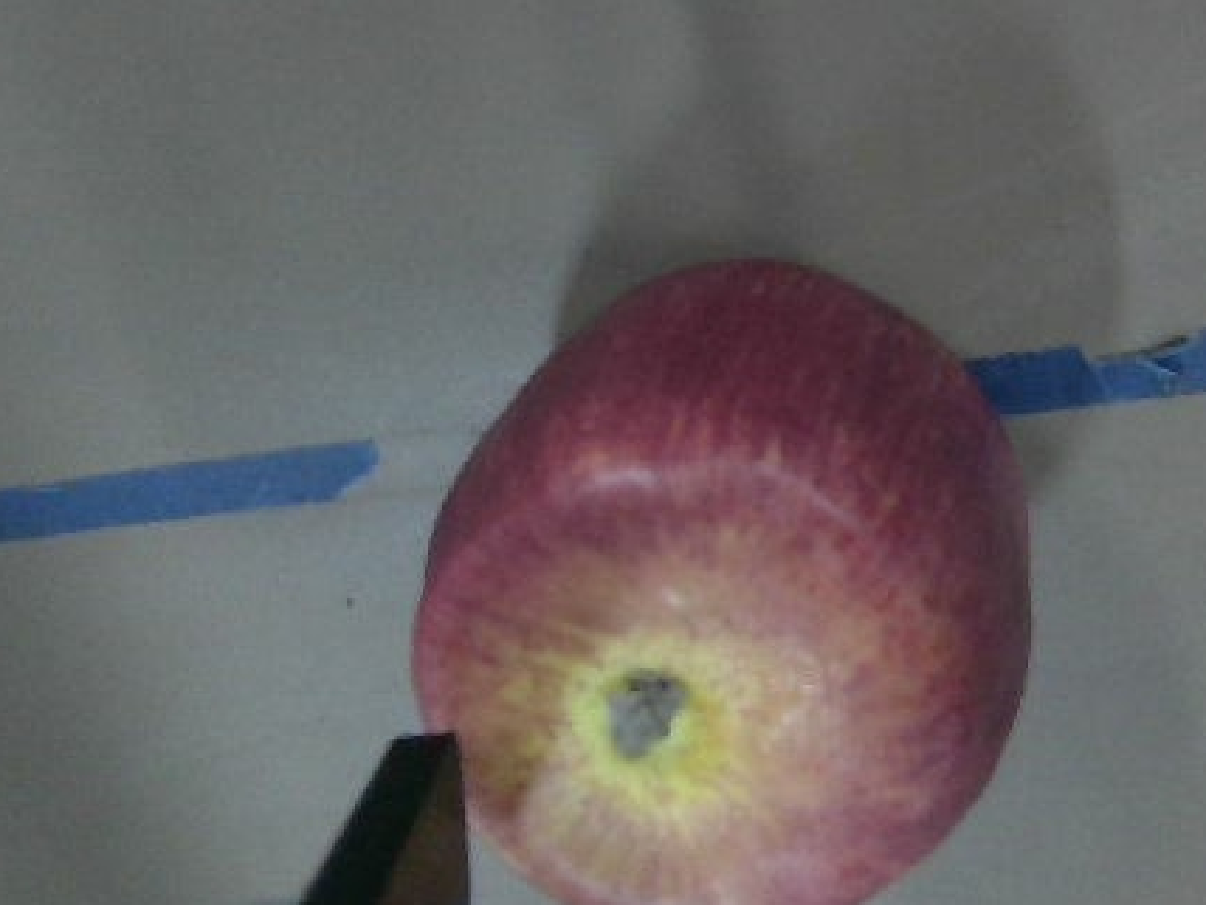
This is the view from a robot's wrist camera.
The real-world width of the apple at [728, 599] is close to 0.07 meters.
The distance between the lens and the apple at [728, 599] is 0.13 meters.
